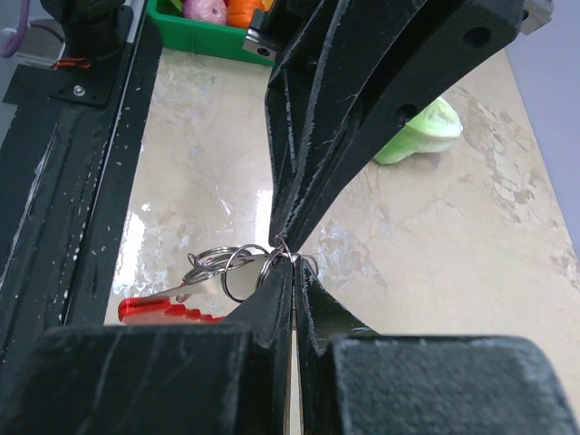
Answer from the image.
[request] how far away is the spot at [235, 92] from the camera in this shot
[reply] Roughly 55 centimeters
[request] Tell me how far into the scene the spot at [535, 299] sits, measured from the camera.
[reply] Roughly 54 centimeters
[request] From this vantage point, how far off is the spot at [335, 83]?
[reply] Roughly 12 centimeters
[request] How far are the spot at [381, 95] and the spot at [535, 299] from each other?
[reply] Roughly 56 centimeters
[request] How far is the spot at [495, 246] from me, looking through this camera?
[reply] Roughly 56 centimeters
